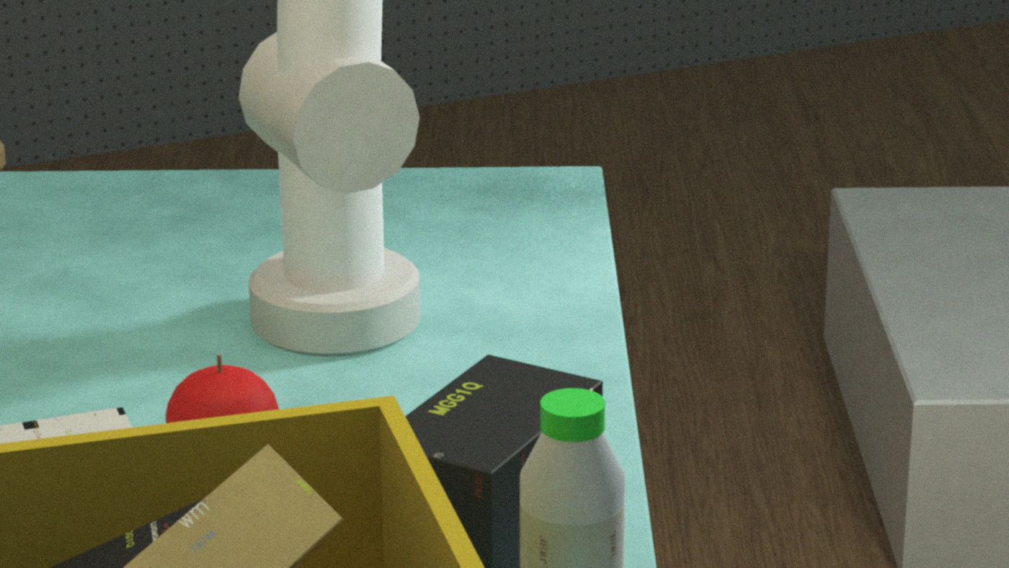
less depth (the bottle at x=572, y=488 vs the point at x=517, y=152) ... the bottle at x=572, y=488
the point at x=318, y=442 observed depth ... 1.11 m
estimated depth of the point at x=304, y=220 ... 1.43 m
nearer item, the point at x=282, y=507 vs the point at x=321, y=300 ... the point at x=282, y=507
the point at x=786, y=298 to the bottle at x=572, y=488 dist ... 2.41 m
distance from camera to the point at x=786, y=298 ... 3.48 m
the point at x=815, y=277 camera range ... 3.54 m
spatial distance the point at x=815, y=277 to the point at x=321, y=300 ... 2.19 m
